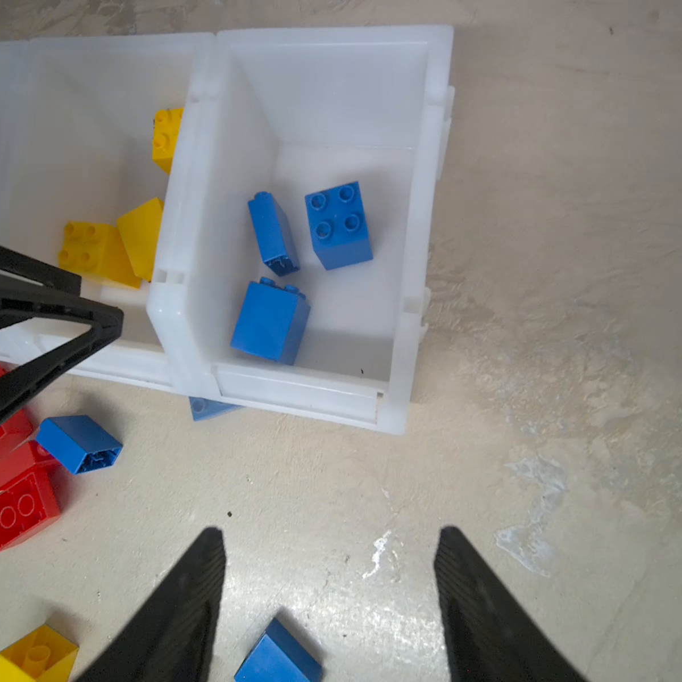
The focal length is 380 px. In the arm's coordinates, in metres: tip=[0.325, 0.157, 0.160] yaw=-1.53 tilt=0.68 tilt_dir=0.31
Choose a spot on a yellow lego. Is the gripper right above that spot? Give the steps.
Yellow lego: at (39, 659)
Going straight down, the gripper lands at: (377, 469)
Gap right in the picture ≈ -0.212 m
Gap up in the picture ≈ -0.109 m
Picture right, in the arm's axes = (cos(yaw), sin(yaw)) = (cos(-1.53), sin(-1.53)) = (0.041, -0.999)
Picture up, in the arm's axes = (-sin(yaw), cos(yaw)) = (0.999, 0.041)
Move = gap right × picture right + gap up × picture up = -0.212 × (0.041, -0.999) + (-0.109) × (0.999, 0.041) = (-0.118, 0.207) m
New position = tip + move = (0.325, 0.157) + (-0.118, 0.207) = (0.207, 0.364) m
Distance to move = √((-0.118)² + 0.207²) = 0.238 m
Lined up (within 0.02 m)? 0.238 ≥ 0.02, so no
